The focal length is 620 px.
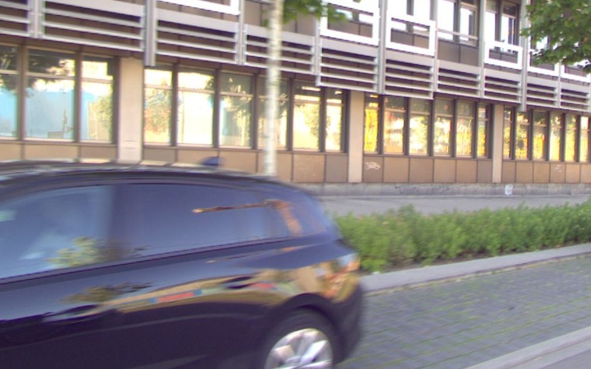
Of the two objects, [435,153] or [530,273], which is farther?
[435,153]

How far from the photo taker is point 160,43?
625 inches

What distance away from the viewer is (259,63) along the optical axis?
53.6 ft

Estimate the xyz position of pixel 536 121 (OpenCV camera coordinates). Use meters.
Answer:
(10.08, -2.56, 25.87)

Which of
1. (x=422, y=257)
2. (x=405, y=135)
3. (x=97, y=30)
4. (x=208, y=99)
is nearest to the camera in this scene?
(x=422, y=257)

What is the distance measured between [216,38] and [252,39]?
114cm

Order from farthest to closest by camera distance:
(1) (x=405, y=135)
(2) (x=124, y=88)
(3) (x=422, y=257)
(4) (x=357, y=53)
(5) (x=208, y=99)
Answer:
(1) (x=405, y=135) → (4) (x=357, y=53) → (5) (x=208, y=99) → (2) (x=124, y=88) → (3) (x=422, y=257)

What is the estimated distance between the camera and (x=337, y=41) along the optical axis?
17.9 metres

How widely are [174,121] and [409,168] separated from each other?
8.76m

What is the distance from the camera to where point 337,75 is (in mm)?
17912

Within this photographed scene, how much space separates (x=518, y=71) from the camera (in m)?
23.1

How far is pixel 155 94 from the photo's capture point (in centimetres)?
1621

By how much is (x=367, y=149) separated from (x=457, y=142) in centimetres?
346

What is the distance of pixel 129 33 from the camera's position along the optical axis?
562 inches

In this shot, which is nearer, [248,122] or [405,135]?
[248,122]

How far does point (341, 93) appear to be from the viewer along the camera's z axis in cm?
1996

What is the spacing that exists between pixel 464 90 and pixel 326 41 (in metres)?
6.18

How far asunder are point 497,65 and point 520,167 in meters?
4.20

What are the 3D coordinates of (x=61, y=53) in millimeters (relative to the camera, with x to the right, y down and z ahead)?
(-5722, -3099, 15341)

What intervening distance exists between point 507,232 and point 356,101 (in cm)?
1065

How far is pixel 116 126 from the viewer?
15399mm

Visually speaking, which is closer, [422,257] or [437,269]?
[437,269]

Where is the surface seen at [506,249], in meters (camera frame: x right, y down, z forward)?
(3.38, 1.00, 9.94)
